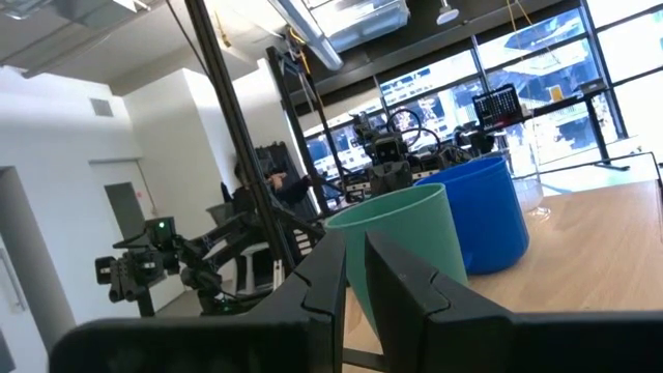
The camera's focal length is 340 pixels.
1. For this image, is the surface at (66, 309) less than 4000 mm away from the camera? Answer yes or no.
Yes
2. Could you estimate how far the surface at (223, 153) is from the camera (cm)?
About 357.5 cm from the camera.
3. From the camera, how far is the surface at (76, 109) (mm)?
Maybe 3096 mm.
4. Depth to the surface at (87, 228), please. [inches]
Roughly 112.8 in from the viewpoint.
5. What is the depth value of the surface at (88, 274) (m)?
Close to 2.758 m.
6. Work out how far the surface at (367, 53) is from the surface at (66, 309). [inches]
~144.5 in
